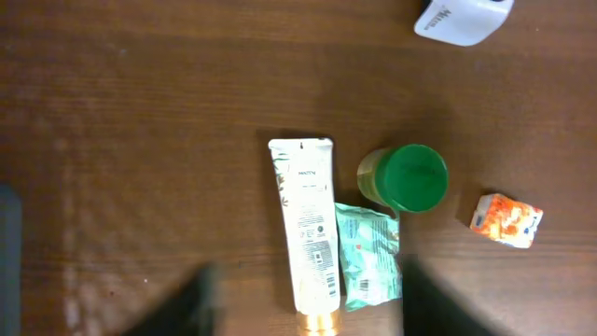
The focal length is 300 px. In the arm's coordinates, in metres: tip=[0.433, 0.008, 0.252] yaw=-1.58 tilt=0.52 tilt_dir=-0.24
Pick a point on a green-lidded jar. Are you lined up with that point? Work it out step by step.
Green-lidded jar: at (401, 173)
Going straight down, the gripper lands at: (269, 208)
Offset right in the picture ~ 0.123 m
Offset up in the picture ~ 0.040 m
Picture right, in the arm's axes = (cos(yaw), sin(yaw)) = (cos(-1.58), sin(-1.58)) = (-0.009, -1.000)
Picture up, in the arm's axes = (-sin(yaw), cos(yaw)) = (1.000, -0.009)
Move = offset right * picture right + offset up * picture up = 0.123 * (-0.009, -1.000) + 0.040 * (1.000, -0.009) = (0.039, -0.123) m
Goal = tip + move = (0.433, 0.008) + (0.039, -0.123) = (0.472, -0.115) m
Length of the move = sqrt(0.039**2 + (-0.123)**2) = 0.129 m
Lined up (within 0.02 m)? 0.129 >= 0.02, so no
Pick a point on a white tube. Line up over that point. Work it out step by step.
White tube: at (301, 155)
Going straight down, the gripper lands at: (269, 208)
Offset right in the picture ~ 0.034 m
Offset up in the picture ~ 0.061 m
Picture right, in the arm's axes = (cos(yaw), sin(yaw)) = (cos(-1.58), sin(-1.58)) = (-0.009, -1.000)
Picture up, in the arm's axes = (-sin(yaw), cos(yaw)) = (1.000, -0.009)
Move = offset right * picture right + offset up * picture up = 0.034 * (-0.009, -1.000) + 0.061 * (1.000, -0.009) = (0.061, -0.035) m
Goal = tip + move = (0.433, 0.008) + (0.061, -0.035) = (0.494, -0.027) m
Length of the move = sqrt(0.061**2 + (-0.035)**2) = 0.070 m
Already lined up (within 0.02 m)? 0.070 >= 0.02, so no
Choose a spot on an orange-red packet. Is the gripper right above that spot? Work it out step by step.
Orange-red packet: at (506, 219)
Going straight down, the gripper lands at: (269, 208)
Offset right in the picture ~ 0.287 m
Offset up in the picture ~ -0.012 m
Picture right, in the arm's axes = (cos(yaw), sin(yaw)) = (cos(-1.58), sin(-1.58)) = (-0.009, -1.000)
Picture up, in the arm's axes = (-sin(yaw), cos(yaw)) = (1.000, -0.009)
Move = offset right * picture right + offset up * picture up = 0.287 * (-0.009, -1.000) + (-0.012) * (1.000, -0.009) = (-0.015, -0.287) m
Goal = tip + move = (0.433, 0.008) + (-0.015, -0.287) = (0.418, -0.279) m
Length of the move = sqrt((-0.015)**2 + (-0.287)**2) = 0.287 m
Lined up (within 0.02 m)? 0.287 >= 0.02, so no
